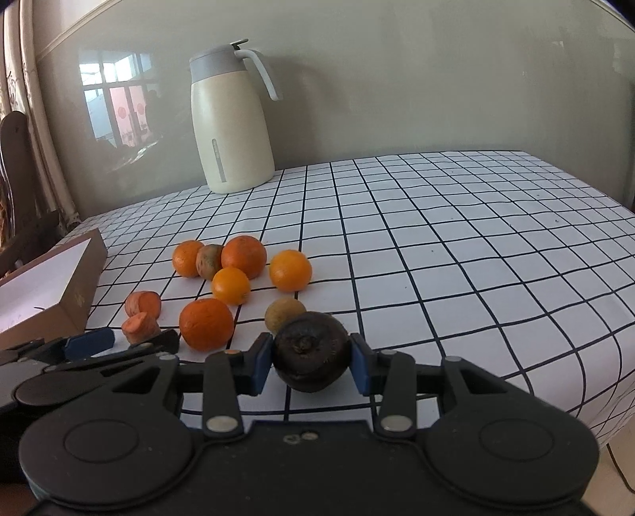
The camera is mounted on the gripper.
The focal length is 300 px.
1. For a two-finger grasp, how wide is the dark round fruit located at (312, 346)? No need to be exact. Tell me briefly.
4 cm wide.
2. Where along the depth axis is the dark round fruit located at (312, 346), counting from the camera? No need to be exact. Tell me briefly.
Approximately 13 cm.
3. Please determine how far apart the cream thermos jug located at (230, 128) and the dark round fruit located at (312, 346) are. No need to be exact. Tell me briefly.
Approximately 44 cm.
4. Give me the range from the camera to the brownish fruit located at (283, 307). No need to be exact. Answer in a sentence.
That's 19 cm.
